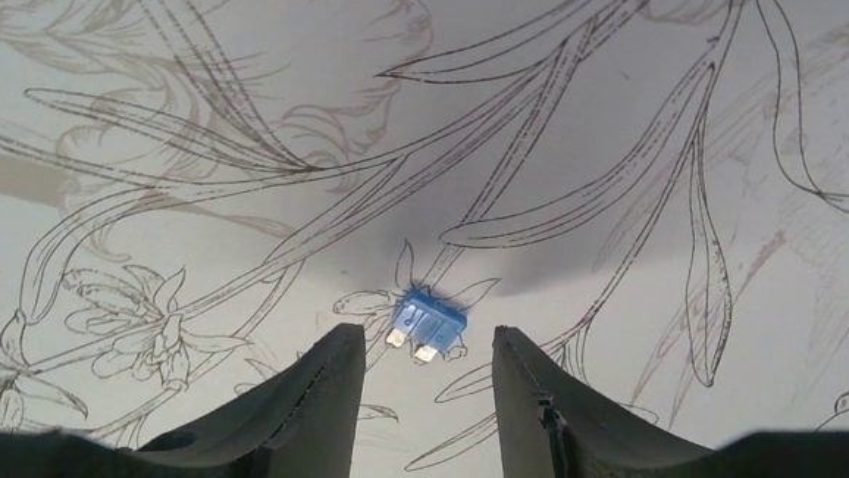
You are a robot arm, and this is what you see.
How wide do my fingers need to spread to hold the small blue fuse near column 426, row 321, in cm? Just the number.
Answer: 1.9
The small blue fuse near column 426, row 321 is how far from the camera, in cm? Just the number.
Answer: 16.4
